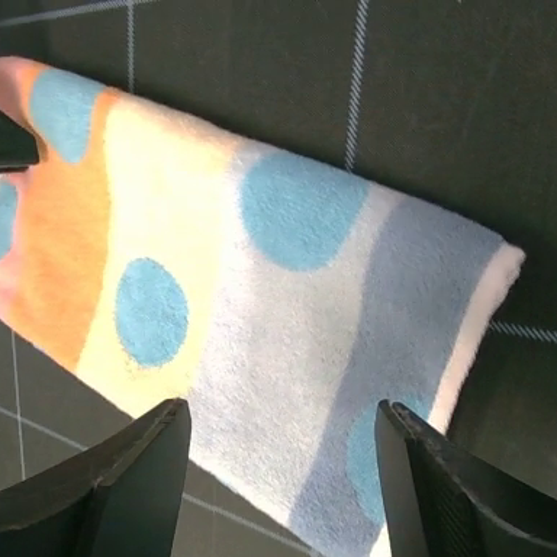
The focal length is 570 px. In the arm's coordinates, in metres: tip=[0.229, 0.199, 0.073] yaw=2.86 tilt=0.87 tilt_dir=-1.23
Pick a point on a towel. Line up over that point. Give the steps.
Towel: pixel (177, 257)
Where the gripper would land: (360, 380)
Error right in the image: about -0.079 m
Error up in the image: about 0.036 m
Image right, in the arm's axes = (cos(yaw), sin(yaw)) = (cos(2.86), sin(2.86)) = (-0.961, 0.278)
Image up, in the arm's axes = (-sin(yaw), cos(yaw)) = (-0.278, -0.961)
Move = error right * image right + error up * image up = -0.079 * (-0.961, 0.278) + 0.036 * (-0.278, -0.961) = (0.066, -0.057) m
Target = tip + move = (0.229, 0.199) + (0.066, -0.057) = (0.295, 0.142) m
Length of the move = sqrt(0.066^2 + (-0.057)^2) = 0.087 m
Already lined up (within 0.02 m)? 0.087 >= 0.02, so no
